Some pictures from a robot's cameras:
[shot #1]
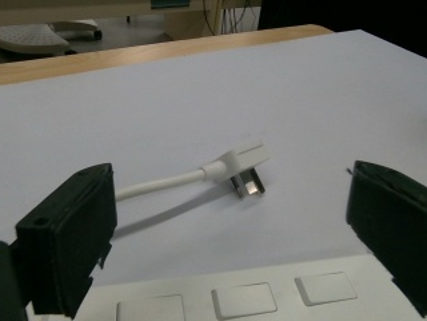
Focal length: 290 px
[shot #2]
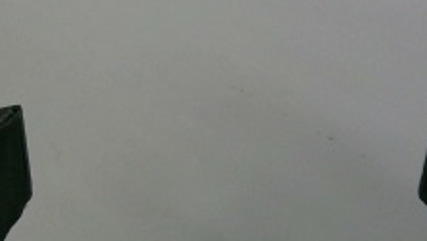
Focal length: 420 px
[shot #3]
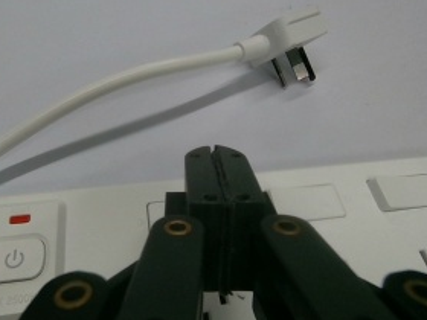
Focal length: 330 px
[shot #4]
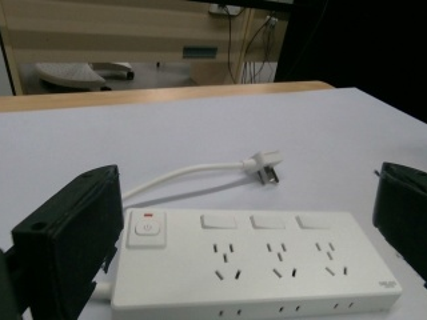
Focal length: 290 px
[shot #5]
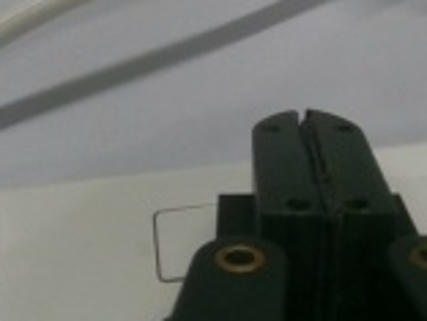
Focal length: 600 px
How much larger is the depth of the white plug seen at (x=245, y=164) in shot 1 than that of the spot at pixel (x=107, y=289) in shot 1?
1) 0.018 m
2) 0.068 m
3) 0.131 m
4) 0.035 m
2)

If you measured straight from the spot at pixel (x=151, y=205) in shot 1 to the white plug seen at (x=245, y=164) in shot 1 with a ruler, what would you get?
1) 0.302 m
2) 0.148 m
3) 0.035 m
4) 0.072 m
4)

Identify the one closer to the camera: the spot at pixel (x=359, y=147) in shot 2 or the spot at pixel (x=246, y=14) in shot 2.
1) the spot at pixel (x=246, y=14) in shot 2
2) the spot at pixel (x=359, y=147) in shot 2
2)

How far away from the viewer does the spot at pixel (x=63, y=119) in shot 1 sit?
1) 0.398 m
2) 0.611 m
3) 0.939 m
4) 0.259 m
4)

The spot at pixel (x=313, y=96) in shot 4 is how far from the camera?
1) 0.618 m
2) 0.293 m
1)

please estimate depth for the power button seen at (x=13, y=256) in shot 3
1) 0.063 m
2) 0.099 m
2)

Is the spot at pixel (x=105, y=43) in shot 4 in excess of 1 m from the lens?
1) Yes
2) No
1)

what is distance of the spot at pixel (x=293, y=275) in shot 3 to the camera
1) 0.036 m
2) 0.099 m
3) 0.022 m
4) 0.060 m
4)

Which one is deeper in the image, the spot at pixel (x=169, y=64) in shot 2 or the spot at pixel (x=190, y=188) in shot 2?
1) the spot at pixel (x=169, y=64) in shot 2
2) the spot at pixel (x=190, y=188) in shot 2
1)

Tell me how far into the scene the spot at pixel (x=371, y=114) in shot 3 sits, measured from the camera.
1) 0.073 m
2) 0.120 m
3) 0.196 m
3)

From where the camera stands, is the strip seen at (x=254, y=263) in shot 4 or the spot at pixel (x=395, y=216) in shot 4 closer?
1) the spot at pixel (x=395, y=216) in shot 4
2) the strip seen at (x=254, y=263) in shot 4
1)

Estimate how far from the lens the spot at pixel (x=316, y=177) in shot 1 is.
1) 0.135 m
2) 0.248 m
2)

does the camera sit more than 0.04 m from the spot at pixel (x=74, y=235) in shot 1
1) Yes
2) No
1)

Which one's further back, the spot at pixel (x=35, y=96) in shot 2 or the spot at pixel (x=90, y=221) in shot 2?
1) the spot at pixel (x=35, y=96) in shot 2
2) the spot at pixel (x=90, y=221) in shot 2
1)

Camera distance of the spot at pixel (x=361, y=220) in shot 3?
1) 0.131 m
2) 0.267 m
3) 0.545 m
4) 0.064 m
1)

